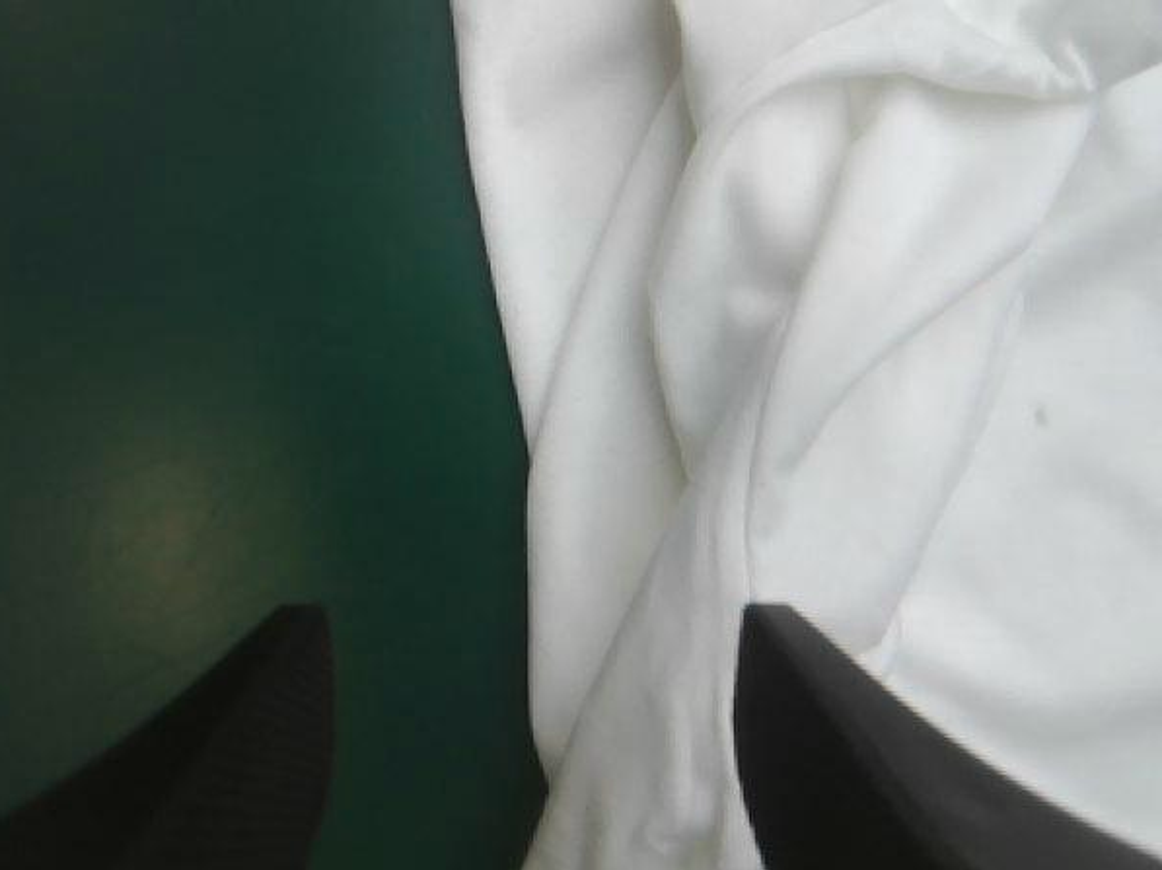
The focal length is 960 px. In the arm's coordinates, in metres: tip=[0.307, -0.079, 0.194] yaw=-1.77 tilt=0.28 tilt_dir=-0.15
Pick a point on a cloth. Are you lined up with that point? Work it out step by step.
Cloth: at (826, 271)
Spot straight below the gripper: (544, 508)
Gap right in the image ≈ 0.058 m
Gap up in the image ≈ 0.053 m
Image right, in the arm's axes = (cos(yaw), sin(yaw)) = (cos(-1.77), sin(-1.77)) = (-0.198, -0.980)
Image up, in the arm's axes = (-sin(yaw), cos(yaw)) = (0.980, -0.198)
Move = gap right × image right + gap up × image up = 0.058 × (-0.198, -0.980) + 0.053 × (0.980, -0.198) = (0.040, -0.067) m
New position = tip + move = (0.307, -0.079) + (0.040, -0.067) = (0.347, -0.146) m
Distance to move = √(0.040² + (-0.067)²) = 0.078 m
Lined up (within 0.02 m)? 0.078 ≥ 0.02, so no
